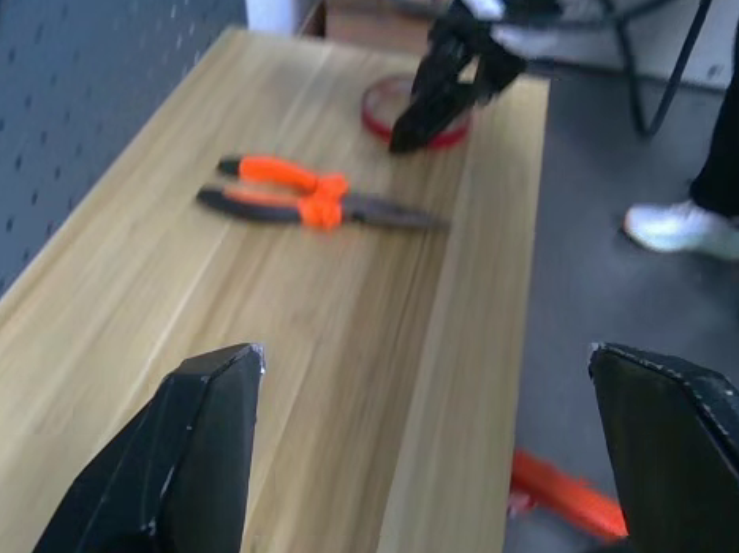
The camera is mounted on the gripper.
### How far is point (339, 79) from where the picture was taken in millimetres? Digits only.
543

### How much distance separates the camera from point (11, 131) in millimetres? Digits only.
336

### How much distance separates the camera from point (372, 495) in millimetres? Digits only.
287

